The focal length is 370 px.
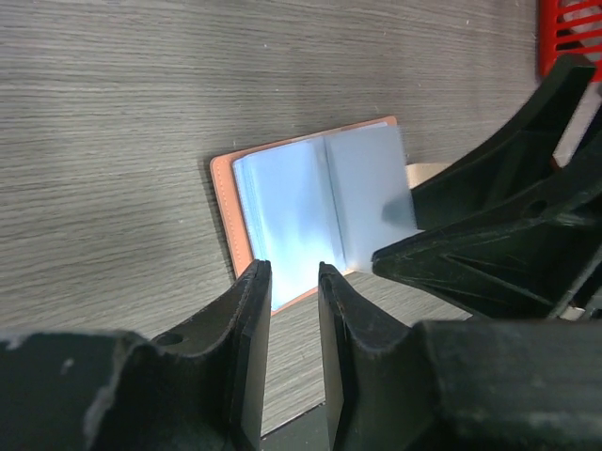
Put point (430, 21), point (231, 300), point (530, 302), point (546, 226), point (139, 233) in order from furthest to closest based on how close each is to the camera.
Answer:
1. point (430, 21)
2. point (139, 233)
3. point (530, 302)
4. point (546, 226)
5. point (231, 300)

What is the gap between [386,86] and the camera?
280 millimetres

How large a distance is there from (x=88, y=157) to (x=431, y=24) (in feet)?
0.919

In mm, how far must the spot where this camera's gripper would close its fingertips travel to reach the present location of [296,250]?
89

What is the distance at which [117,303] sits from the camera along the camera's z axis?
186 mm

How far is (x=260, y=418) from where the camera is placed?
114 mm

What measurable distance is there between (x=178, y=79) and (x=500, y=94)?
33.2 cm

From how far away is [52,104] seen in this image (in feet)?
0.530

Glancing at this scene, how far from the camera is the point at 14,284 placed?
16.0 centimetres

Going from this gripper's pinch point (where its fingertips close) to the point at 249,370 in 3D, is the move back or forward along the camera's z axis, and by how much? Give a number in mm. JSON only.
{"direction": "back", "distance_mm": 63}

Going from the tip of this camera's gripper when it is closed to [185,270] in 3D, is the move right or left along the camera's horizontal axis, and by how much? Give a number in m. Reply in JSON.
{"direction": "left", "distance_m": 0.061}

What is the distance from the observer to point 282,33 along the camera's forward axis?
22.5 centimetres

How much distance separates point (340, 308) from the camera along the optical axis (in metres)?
0.096

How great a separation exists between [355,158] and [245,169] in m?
0.083

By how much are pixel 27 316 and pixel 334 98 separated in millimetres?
213

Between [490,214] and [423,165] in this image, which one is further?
[423,165]

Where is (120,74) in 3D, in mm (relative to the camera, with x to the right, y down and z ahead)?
(-87, -74, 176)

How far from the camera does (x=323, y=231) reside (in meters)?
0.249

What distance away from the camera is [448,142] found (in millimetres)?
332

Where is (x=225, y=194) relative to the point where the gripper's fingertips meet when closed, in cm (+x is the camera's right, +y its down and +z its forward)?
(-4.0, -3.6, 5.8)

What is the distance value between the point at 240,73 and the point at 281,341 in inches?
6.73

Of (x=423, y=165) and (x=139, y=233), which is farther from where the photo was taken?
(x=423, y=165)

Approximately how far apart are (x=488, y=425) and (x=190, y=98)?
202 mm

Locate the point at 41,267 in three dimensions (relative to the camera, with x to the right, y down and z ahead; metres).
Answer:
(-0.118, 0.018, 0.166)

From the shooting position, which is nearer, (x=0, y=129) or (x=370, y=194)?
(x=0, y=129)

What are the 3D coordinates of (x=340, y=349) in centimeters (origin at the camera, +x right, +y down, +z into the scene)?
(0.8, 2.6, 7.8)

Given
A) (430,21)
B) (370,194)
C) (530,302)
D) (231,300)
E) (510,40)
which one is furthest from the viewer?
(510,40)
